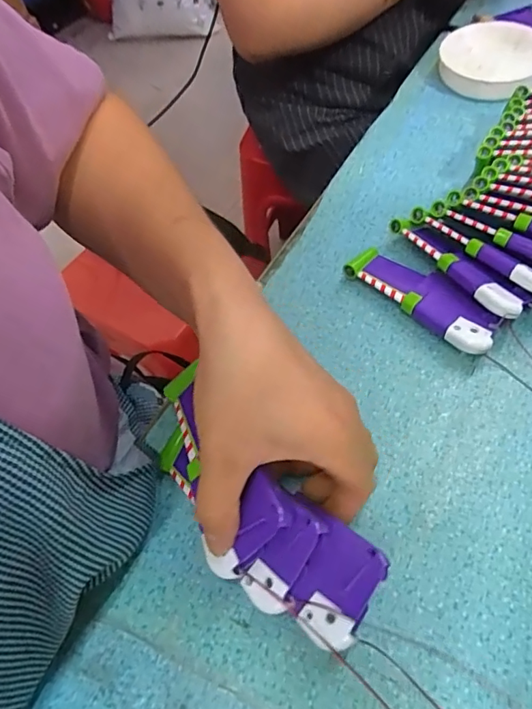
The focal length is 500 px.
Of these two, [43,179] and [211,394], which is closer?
[211,394]

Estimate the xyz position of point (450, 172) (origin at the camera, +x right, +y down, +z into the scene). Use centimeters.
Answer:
(16.9, -16.6, 44.0)

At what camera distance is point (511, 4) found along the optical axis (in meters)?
0.58

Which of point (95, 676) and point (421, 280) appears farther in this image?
point (421, 280)

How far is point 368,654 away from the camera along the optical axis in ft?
0.82

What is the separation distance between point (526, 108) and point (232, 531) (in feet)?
1.38

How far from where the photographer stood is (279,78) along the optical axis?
720 millimetres

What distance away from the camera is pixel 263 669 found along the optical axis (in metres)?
0.26

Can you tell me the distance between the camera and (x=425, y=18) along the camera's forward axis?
2.168ft

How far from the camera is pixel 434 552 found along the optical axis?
27.0 cm

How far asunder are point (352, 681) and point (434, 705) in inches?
1.59

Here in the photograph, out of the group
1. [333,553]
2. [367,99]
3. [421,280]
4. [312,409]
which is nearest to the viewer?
[312,409]

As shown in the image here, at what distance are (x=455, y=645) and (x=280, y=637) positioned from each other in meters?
0.09

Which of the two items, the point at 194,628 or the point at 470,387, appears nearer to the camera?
the point at 194,628

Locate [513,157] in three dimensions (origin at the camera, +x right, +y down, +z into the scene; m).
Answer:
(0.200, -0.159, 0.385)

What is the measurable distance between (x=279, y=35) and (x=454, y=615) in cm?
60.7

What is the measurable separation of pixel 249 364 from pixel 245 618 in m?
0.14

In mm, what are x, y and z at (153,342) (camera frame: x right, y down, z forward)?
(-169, -19, 786)

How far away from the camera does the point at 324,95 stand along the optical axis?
0.71 meters

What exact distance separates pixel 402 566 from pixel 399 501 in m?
0.04

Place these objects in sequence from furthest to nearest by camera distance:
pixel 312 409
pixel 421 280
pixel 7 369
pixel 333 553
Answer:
pixel 421 280, pixel 333 553, pixel 312 409, pixel 7 369

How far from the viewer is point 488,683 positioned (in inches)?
9.24

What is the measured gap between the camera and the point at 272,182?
0.91 meters
